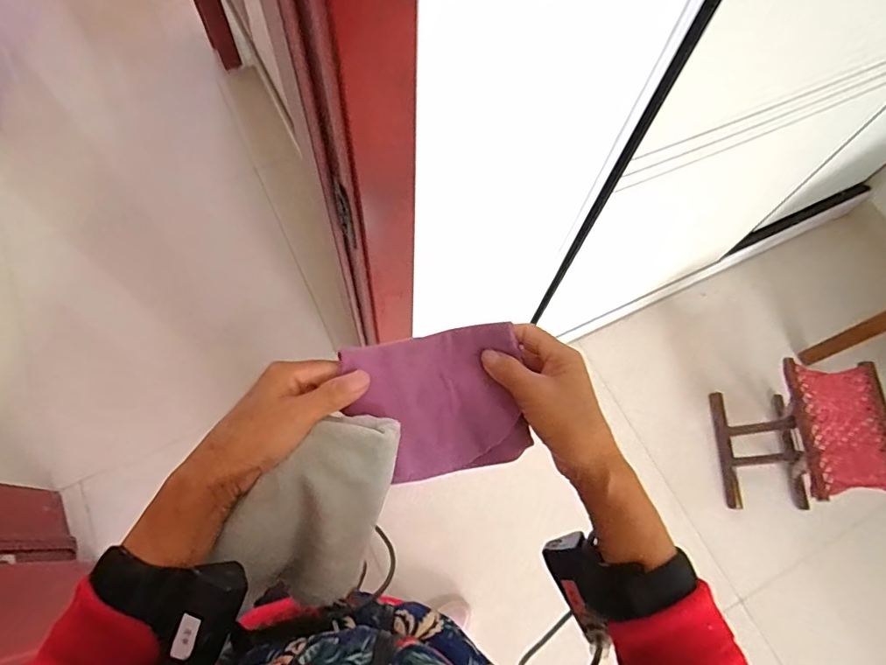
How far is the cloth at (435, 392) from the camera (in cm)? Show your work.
Edges: (343, 371), (516, 339)
Physical size: about 13.9 cm
Size in the image = sqrt((516 - 343)^2 + (371 - 339)^2) = 176 px
Focal length: about 510 px
Distance = focal length * physical size / size in the image = 510 * 13.9 / 176 = 40.3 cm
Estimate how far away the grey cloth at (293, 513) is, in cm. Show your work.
Edges: (365, 416), (302, 604)
Physical size: about 14.8 cm
Size in the image = sqrt((365 - 302)^2 + (604 - 416)^2) = 198 px
Distance = focal length * physical size / size in the image = 510 * 14.8 / 198 = 38.1 cm
